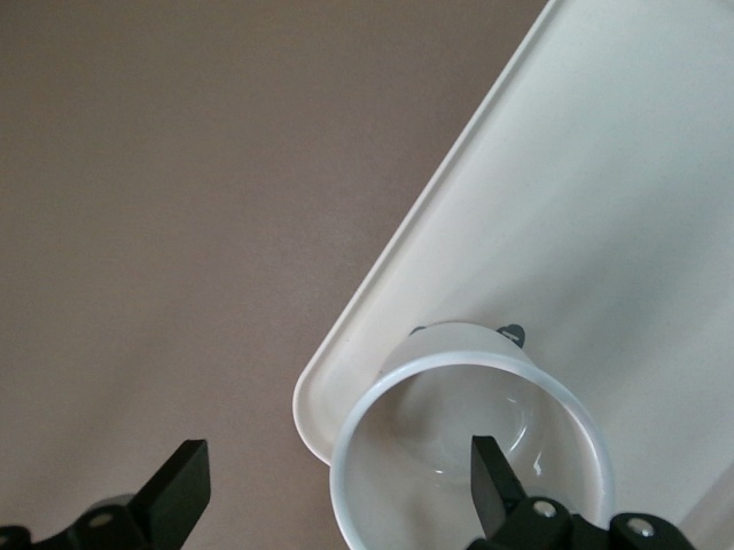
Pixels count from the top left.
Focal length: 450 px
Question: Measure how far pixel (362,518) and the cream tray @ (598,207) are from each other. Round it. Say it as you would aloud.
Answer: Eighteen centimetres

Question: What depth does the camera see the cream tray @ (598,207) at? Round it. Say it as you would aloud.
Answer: Twenty-two centimetres

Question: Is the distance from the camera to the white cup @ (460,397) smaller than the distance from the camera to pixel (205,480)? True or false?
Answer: False

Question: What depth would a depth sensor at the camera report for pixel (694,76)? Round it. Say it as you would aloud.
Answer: Twenty-one centimetres

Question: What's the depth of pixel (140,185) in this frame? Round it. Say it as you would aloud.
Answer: Twenty-five centimetres

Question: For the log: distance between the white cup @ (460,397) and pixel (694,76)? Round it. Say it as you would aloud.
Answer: Nineteen centimetres

